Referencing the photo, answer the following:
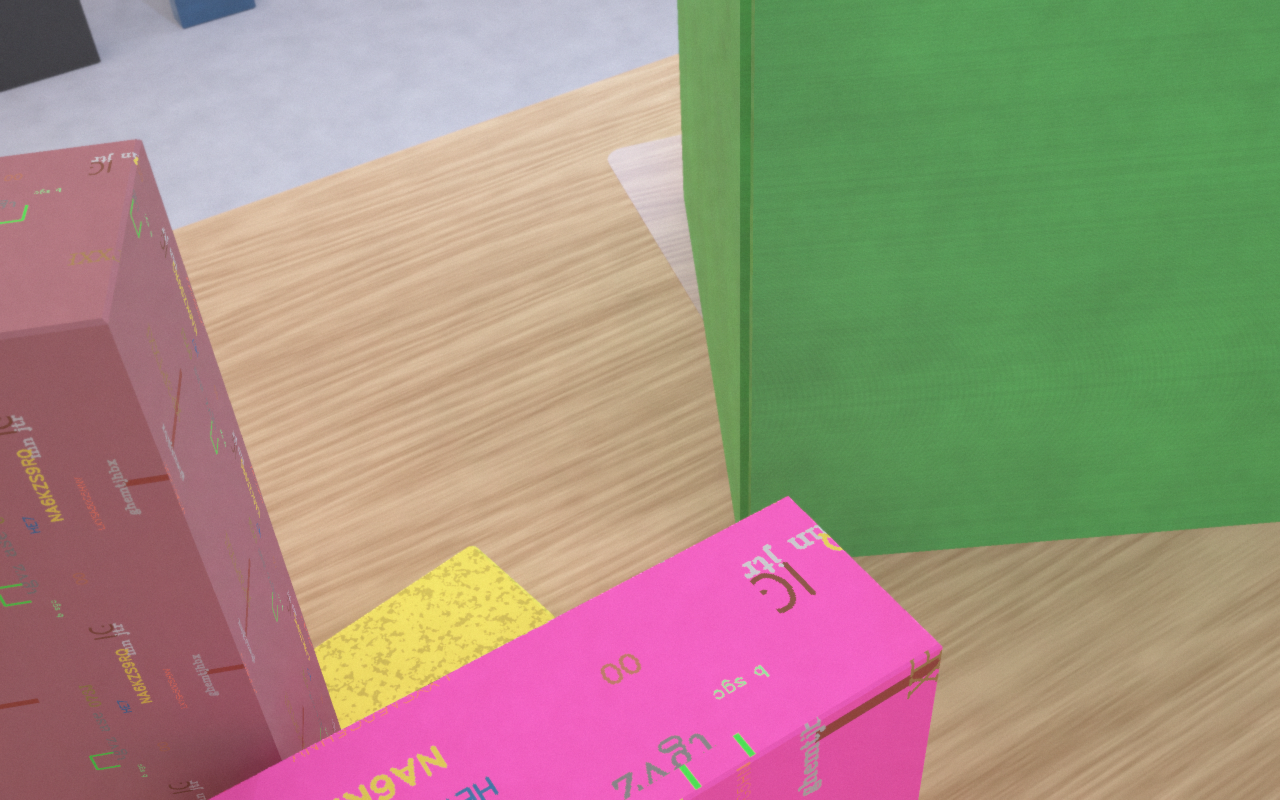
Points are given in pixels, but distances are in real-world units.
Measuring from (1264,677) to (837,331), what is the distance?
0.702 ft

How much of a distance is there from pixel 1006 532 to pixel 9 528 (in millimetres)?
425

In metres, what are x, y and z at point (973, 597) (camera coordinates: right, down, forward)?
(0.136, 0.080, 0.559)

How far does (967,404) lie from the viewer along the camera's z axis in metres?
0.522

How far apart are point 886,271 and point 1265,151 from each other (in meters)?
0.129

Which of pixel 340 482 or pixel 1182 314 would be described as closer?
pixel 1182 314

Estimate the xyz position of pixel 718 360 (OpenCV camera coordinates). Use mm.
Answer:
(35, -18, 617)

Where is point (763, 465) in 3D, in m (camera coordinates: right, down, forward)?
(0.048, 0.026, 0.537)

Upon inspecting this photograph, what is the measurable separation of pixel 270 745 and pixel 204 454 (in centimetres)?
6.9

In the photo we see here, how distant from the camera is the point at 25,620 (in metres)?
0.258

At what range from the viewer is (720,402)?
2.051ft

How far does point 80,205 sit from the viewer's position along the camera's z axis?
24.2cm

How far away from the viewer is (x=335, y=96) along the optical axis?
85.33 inches

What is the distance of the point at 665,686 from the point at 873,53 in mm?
219

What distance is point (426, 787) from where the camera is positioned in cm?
28.1

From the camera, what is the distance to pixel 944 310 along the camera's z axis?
0.491 meters

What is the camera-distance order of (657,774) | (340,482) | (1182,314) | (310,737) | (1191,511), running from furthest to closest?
(340,482)
(1191,511)
(1182,314)
(310,737)
(657,774)

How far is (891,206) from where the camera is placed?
1.505 ft

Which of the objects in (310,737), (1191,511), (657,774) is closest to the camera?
(657,774)

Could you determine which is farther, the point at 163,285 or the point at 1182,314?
the point at 1182,314

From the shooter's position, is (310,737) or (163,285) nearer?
(163,285)

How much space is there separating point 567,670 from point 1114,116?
26.6 cm

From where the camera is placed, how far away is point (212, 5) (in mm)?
2363
